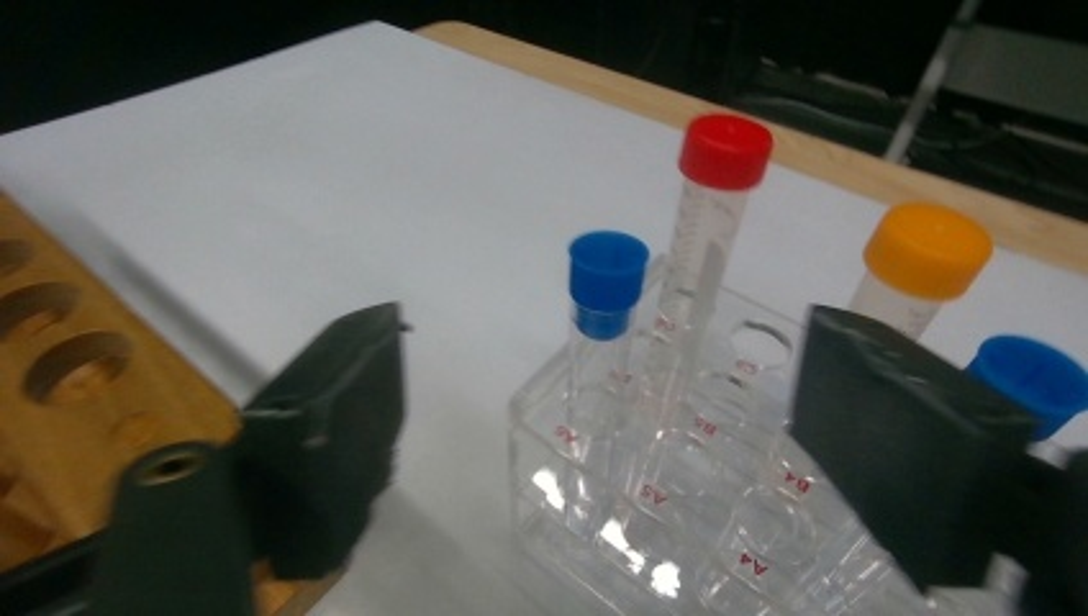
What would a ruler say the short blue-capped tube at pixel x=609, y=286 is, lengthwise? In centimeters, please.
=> Around 2.3 cm
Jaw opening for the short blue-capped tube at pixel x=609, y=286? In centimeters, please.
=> Around 1.4 cm
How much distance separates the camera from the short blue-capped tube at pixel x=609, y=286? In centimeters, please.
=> Around 11.1 cm
